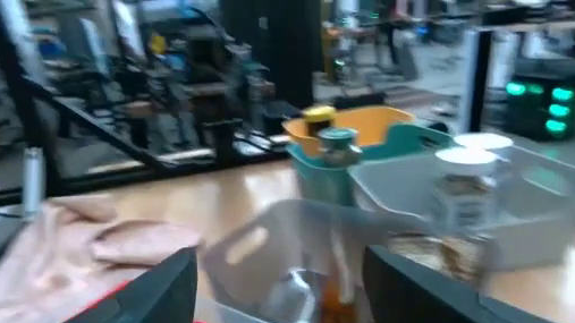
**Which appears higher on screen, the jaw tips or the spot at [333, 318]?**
the jaw tips

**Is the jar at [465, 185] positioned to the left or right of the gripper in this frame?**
right

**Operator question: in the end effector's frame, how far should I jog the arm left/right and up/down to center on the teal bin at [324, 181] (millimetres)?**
95mm to the right, 84mm down

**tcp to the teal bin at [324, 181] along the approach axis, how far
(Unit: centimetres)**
35.0cm

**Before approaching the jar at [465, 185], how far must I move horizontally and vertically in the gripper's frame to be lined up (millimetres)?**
196mm to the right, 47mm down

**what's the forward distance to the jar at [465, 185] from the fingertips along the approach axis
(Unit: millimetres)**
224mm

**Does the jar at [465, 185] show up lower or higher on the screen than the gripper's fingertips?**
higher

